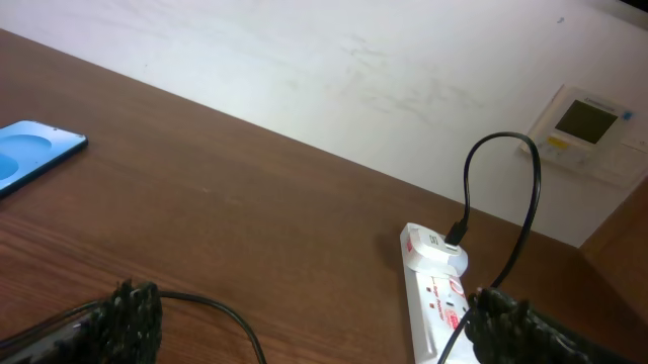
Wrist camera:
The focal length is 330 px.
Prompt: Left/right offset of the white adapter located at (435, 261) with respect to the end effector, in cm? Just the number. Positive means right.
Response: +12.5

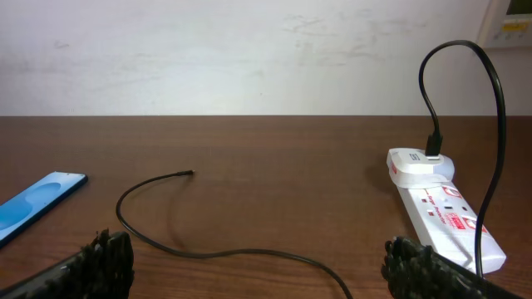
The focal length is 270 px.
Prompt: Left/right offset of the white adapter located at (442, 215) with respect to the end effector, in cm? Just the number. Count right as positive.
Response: +19.9

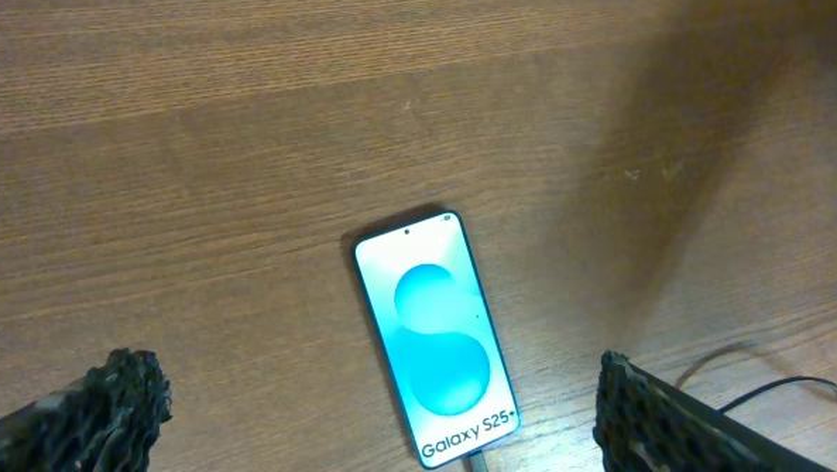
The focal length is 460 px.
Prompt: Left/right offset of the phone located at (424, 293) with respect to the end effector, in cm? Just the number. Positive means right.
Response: +2.3

